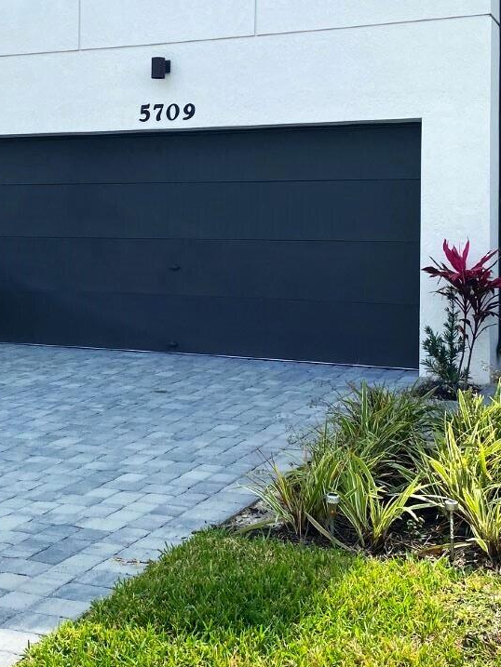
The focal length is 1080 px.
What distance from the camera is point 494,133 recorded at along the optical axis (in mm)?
9699

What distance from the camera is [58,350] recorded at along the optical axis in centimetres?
1156

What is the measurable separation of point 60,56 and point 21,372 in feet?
11.5

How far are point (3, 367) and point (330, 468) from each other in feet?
18.3

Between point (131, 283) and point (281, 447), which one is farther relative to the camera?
point (131, 283)

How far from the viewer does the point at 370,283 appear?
10.3 m

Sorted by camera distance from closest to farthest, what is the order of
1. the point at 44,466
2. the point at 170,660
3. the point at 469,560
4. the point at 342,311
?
the point at 170,660 < the point at 469,560 < the point at 44,466 < the point at 342,311

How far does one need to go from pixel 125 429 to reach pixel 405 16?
4.63m

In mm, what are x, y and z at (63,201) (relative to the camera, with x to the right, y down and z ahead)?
(-2057, -1452, 11696)

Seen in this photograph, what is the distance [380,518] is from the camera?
534cm

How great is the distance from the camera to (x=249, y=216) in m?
10.8

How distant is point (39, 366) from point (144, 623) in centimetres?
654

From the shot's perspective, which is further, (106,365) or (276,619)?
(106,365)

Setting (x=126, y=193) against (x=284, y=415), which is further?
(x=126, y=193)

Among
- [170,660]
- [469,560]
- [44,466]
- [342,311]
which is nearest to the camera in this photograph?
[170,660]

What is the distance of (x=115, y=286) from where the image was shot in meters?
11.5

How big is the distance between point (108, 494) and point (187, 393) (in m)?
2.93

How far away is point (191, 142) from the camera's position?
1097 cm

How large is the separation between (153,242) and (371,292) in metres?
2.42

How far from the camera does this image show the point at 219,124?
418 inches

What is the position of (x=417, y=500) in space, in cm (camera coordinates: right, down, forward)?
(87, 87, 585)

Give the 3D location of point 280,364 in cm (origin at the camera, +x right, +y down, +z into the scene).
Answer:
(29, 29, 1052)

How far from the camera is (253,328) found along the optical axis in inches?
426
